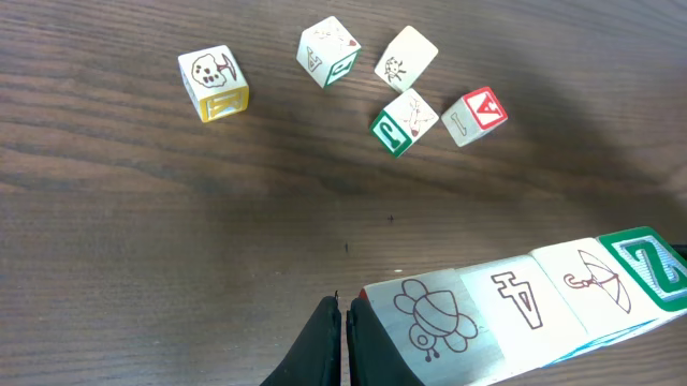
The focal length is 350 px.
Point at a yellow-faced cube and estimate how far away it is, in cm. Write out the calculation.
Pixel: (213, 83)
Edges: (204, 49), (226, 115)
Size in pixels = √((226 - 204)² + (115 - 49)²) = 70 px
Actual size ≈ 4.0 cm
Distance from the camera = focal length · actual size / size in pixels = 350 · 4.0 / 70 = 20.0 cm
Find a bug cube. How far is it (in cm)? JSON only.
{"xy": [424, 316], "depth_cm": 9.3}
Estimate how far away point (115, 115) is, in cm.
20.7
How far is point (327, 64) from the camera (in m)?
0.23
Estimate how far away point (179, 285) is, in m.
0.19
